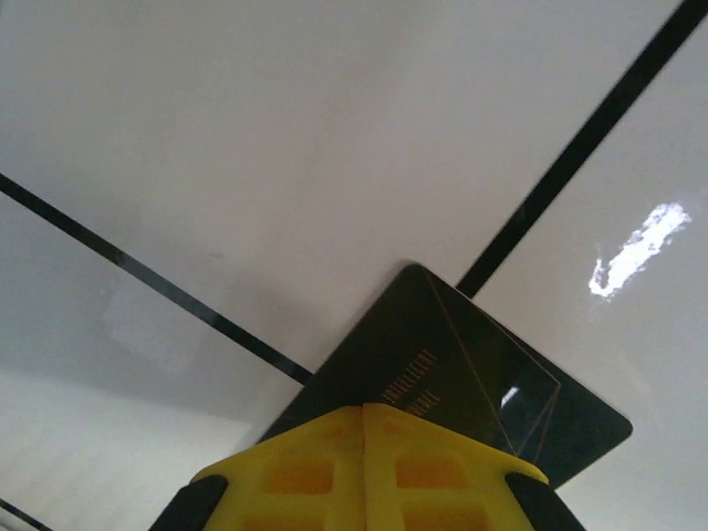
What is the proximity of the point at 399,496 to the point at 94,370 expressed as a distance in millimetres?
82

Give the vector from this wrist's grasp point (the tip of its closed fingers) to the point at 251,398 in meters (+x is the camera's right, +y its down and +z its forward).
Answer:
(-0.025, -0.006, 0.004)

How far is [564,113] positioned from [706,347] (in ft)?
0.154

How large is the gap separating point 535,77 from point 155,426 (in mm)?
110

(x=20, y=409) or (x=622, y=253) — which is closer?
(x=622, y=253)

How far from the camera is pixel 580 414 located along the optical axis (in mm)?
83

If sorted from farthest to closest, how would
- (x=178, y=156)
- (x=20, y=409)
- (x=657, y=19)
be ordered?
(x=20, y=409), (x=178, y=156), (x=657, y=19)

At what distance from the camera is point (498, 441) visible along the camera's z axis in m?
0.089

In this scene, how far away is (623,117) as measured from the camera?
0.065 meters

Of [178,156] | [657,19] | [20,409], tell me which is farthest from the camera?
[20,409]

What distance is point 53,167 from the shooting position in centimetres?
8.7

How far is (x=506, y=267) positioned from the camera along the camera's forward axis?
7.6cm

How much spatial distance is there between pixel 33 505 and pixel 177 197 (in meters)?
0.112

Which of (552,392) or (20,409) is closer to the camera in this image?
(552,392)

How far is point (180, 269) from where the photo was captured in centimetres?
8.9

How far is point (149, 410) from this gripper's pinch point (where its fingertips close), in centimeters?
5.3

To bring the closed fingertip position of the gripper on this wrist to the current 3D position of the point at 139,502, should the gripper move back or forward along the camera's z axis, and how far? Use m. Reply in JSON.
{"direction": "forward", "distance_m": 0.024}

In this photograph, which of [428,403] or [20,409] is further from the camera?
[20,409]

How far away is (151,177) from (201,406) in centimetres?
5.3

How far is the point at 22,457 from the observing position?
121mm

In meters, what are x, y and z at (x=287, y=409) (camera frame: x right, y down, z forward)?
(-0.015, 0.031, 0.096)

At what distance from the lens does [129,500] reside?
11.8 centimetres

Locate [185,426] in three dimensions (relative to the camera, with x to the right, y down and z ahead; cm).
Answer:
(-4.0, 3.8, 10.4)

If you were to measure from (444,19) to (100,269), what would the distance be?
0.272 ft

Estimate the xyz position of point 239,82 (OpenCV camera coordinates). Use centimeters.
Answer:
(-1.9, -3.2, 7.4)

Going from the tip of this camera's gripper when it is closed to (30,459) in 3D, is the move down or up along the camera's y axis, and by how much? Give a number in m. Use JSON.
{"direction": "down", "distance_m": 0.018}

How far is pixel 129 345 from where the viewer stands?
0.099 metres
